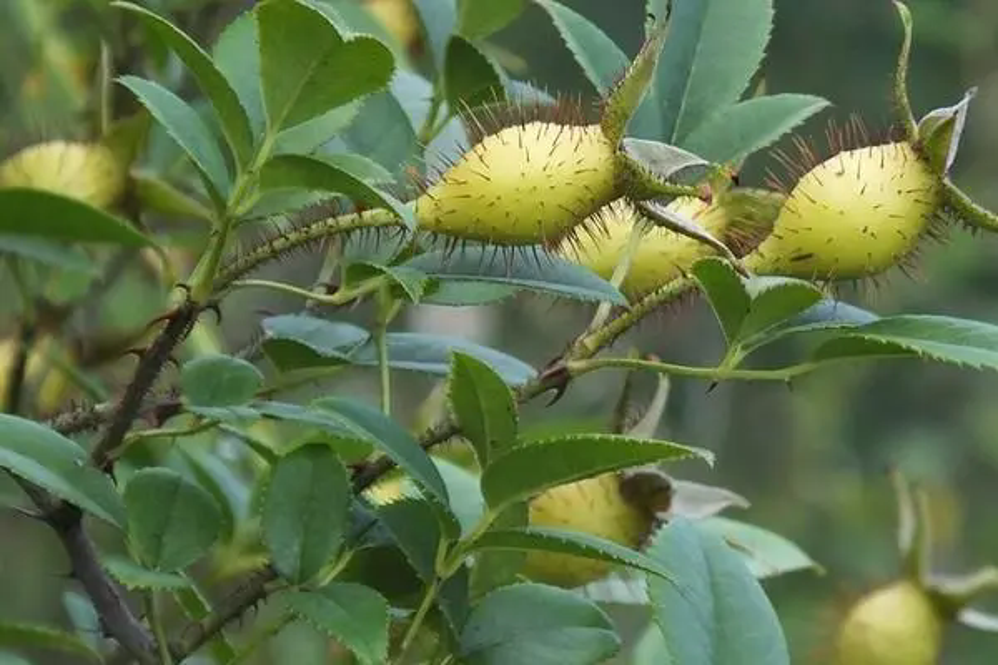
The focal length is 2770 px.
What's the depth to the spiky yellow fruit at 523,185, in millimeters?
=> 429 millimeters.
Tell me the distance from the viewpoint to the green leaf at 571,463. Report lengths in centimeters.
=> 41.9 centimeters.
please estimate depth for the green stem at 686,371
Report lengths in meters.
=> 0.436 meters.
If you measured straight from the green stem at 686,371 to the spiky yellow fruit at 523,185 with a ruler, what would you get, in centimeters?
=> 3.9 centimeters.
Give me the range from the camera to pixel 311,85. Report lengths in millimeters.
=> 428 millimeters.
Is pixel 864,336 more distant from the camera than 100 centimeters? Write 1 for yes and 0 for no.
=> 0
